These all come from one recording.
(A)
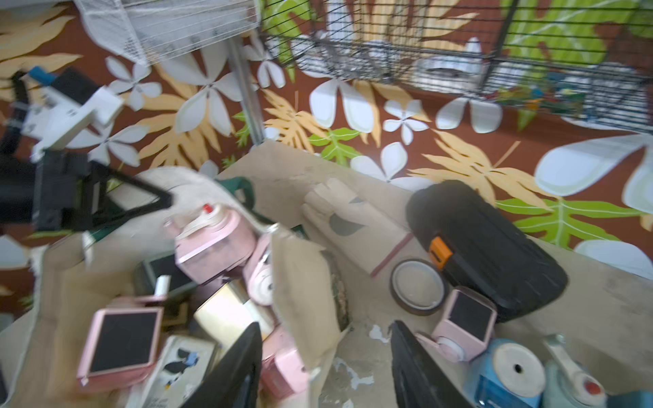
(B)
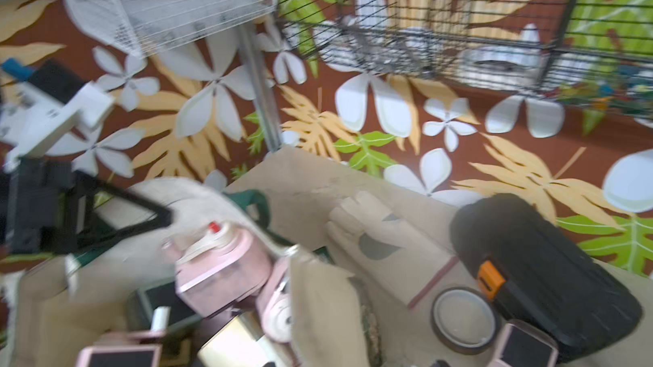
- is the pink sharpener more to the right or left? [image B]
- right
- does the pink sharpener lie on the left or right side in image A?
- right
